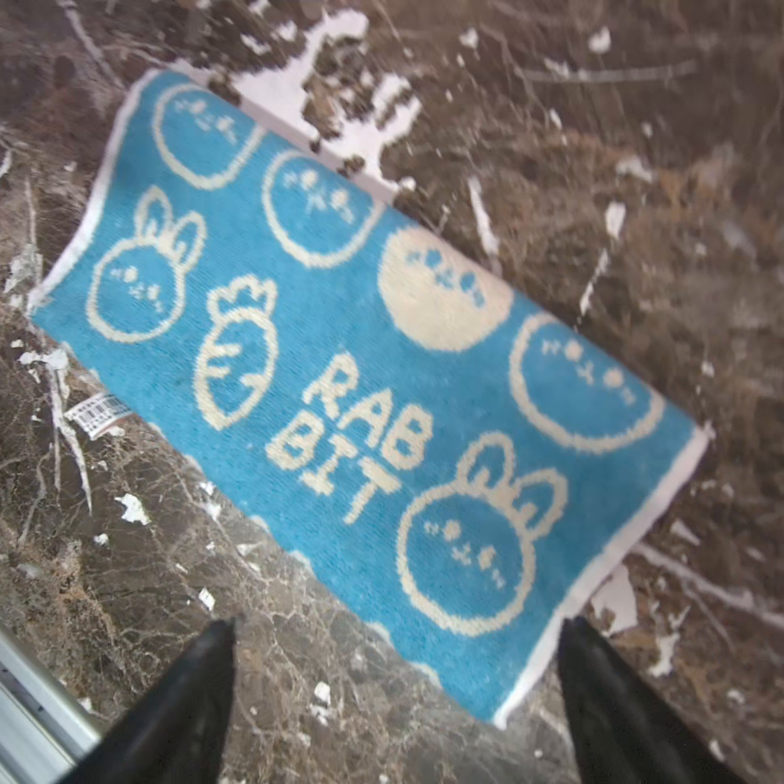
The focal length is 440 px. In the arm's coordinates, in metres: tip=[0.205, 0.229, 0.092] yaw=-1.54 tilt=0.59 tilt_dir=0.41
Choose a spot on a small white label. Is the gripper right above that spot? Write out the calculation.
Small white label: pixel (99, 410)
Where the gripper would land: (436, 551)
Gap right in the image ≈ -0.169 m
Gap up in the image ≈ 0.052 m
Image right, in the arm's axes = (cos(yaw), sin(yaw)) = (cos(-1.54), sin(-1.54)) = (0.031, -1.000)
Image up, in the arm's axes = (-sin(yaw), cos(yaw)) = (1.000, 0.031)
Move = gap right × image right + gap up × image up = -0.169 × (0.031, -1.000) + 0.052 × (1.000, 0.031) = (0.047, 0.171) m
Goal = tip + move = (0.205, 0.229) + (0.047, 0.171) = (0.252, 0.400) m
Length of the move = √(0.047² + 0.171²) = 0.177 m
Lined up (within 0.02 m)? 0.177 ≥ 0.02, so no
